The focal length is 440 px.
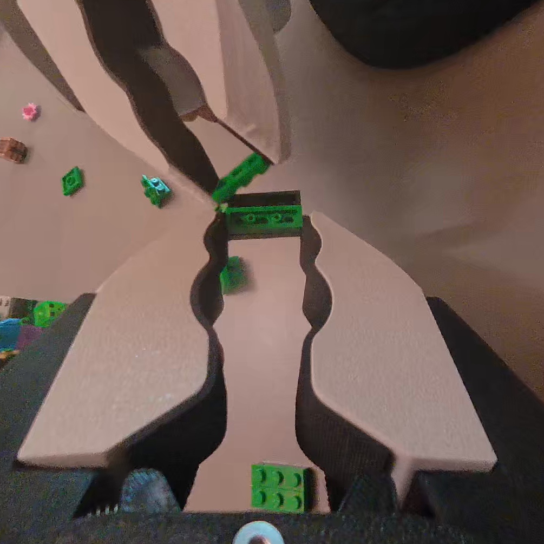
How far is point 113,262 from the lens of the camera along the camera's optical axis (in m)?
0.268

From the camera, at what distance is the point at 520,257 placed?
161 millimetres

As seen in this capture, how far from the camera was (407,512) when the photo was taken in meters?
0.068

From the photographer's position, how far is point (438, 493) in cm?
6.1

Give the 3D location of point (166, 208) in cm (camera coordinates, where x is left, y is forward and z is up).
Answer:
(6.3, 25.5, 3.9)

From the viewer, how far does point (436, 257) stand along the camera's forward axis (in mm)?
176

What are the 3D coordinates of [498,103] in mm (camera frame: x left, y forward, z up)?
(-92, 176, 69)

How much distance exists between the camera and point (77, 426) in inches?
2.64

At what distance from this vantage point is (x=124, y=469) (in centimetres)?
6.3

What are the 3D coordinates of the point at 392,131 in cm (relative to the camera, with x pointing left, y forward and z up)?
(-5.4, 19.6, 6.5)

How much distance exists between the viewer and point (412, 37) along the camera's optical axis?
0.185 metres

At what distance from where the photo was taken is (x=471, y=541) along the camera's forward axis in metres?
0.052
